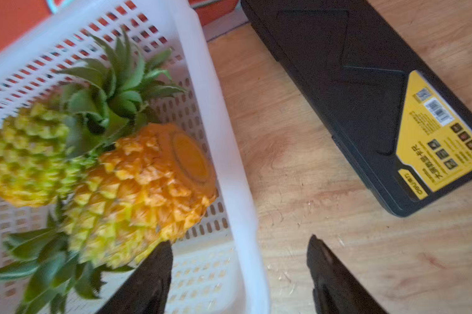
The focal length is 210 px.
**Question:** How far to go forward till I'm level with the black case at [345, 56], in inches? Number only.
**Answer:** 5.4

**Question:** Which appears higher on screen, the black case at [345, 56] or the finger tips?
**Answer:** The black case at [345, 56].

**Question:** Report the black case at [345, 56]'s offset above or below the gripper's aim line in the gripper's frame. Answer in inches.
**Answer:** 2.4 up

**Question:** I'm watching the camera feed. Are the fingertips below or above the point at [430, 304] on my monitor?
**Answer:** Above.

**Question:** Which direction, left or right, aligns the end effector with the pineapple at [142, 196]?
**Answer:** left

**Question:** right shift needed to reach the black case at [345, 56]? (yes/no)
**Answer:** Yes.

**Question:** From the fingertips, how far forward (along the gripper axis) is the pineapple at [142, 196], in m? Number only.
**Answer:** 0.055

